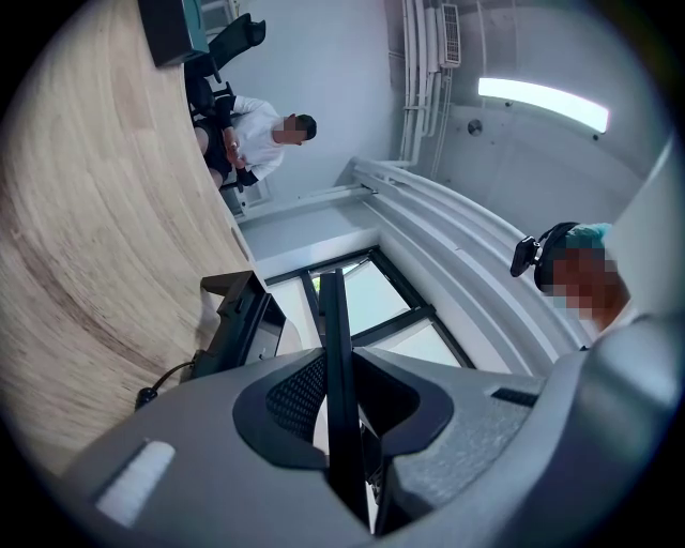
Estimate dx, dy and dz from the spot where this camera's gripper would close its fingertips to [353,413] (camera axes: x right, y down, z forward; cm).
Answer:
(-0.2, 2.3, -4.0)

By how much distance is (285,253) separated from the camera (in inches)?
57.04

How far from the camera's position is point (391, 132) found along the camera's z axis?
1959 millimetres

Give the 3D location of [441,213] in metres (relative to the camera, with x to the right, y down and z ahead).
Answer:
(0.805, -0.465, 1.150)

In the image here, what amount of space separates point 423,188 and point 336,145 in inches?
57.30

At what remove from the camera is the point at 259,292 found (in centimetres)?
21.3

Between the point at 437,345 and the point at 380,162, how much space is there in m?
2.04

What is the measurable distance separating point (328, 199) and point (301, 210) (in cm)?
40.2

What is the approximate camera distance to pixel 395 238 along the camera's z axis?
1513 millimetres

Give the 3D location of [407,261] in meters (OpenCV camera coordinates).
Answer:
(0.595, -0.085, 1.410)

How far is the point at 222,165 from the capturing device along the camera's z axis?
30.60 inches

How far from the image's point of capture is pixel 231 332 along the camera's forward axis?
15.3cm

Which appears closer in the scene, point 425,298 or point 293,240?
point 425,298

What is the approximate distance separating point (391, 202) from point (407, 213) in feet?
0.97

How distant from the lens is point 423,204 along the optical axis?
1.27 m

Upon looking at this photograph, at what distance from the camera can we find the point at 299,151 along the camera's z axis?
177.9 centimetres

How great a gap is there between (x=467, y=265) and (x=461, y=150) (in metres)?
1.88

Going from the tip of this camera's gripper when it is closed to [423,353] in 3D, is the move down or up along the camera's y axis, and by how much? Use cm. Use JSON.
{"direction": "down", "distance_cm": 57.5}

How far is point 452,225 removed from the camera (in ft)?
3.47

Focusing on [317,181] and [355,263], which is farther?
[317,181]

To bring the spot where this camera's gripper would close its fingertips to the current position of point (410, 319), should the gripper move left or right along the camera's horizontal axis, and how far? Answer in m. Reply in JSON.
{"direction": "right", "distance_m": 0.529}

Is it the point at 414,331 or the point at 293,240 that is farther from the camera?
the point at 293,240

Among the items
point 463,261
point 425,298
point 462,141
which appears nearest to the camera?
point 463,261

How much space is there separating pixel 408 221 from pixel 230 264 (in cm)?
163.0

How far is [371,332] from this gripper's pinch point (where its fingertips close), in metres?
1.13

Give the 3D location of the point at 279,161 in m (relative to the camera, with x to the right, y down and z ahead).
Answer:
(-0.457, -0.817, 1.025)

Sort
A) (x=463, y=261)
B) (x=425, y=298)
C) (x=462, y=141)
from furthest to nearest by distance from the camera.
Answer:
(x=462, y=141) → (x=425, y=298) → (x=463, y=261)
